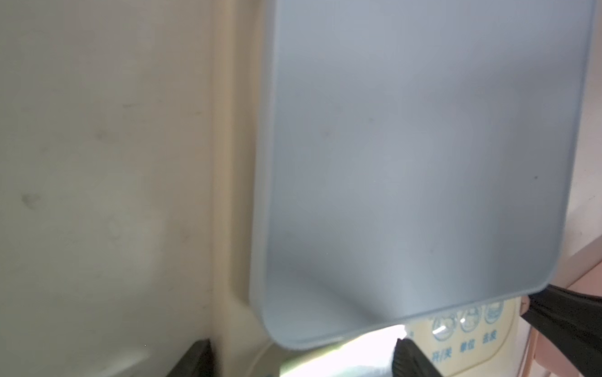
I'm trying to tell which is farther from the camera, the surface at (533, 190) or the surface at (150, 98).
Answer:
The surface at (533, 190).
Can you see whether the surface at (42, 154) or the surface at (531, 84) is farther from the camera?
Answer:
The surface at (531, 84).
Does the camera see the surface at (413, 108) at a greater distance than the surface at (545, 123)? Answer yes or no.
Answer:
No.
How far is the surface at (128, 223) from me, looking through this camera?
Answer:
0.081 m.
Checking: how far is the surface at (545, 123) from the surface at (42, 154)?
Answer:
0.144 m.
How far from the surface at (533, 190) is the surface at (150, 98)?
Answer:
0.124 m.
